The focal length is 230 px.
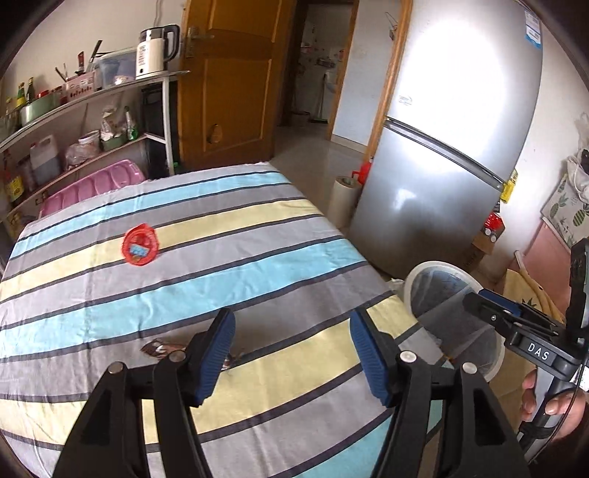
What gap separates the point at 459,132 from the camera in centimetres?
47.7

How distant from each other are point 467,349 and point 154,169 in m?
1.58

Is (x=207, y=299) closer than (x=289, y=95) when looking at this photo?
Yes

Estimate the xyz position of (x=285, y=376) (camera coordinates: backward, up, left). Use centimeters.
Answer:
(-16.3, -10.0, 0.5)

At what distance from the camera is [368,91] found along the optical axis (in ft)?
5.93

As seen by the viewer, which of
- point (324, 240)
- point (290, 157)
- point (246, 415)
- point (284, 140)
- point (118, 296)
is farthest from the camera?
point (284, 140)

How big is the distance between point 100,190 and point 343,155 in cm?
207.2

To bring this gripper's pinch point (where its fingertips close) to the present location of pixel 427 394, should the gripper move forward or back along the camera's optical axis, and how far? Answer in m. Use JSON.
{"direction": "back", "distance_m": 0.079}

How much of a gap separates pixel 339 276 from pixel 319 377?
0.12 metres

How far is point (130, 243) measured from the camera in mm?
196

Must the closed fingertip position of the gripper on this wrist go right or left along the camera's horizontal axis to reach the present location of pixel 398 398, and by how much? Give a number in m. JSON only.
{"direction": "right", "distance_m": 0.036}

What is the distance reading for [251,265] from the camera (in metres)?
0.24

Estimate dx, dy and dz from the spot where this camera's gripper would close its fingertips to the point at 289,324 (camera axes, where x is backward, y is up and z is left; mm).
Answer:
(-69, -30, 1)

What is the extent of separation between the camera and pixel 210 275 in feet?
0.73

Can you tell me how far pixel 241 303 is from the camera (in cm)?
20.8

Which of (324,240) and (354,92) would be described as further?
(354,92)

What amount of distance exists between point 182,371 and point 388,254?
93.2cm

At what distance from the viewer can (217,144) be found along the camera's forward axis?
3.905 ft

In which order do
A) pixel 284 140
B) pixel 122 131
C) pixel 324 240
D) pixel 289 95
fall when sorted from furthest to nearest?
pixel 289 95, pixel 284 140, pixel 122 131, pixel 324 240

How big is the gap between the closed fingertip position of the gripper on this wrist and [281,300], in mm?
87

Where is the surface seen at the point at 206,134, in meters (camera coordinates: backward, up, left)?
(-1.085, 0.665, 0.477)

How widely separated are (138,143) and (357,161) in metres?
1.88

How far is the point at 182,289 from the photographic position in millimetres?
206

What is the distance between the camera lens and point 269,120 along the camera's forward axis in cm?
141.6

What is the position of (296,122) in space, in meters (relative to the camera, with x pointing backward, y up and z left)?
(-2.794, 1.823, -0.068)

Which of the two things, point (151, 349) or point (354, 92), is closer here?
point (151, 349)

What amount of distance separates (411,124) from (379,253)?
54.5 cm
